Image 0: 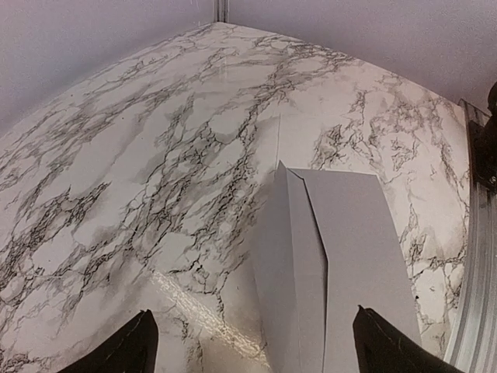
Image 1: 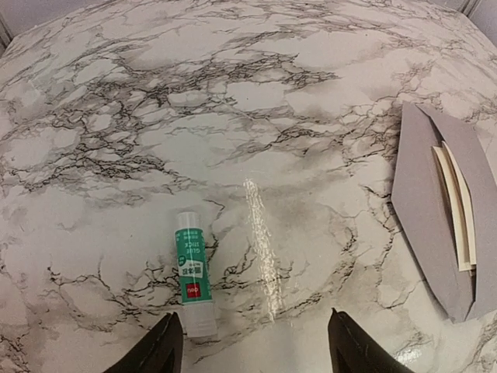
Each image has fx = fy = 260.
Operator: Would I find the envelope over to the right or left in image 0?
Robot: right
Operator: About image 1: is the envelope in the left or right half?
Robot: right
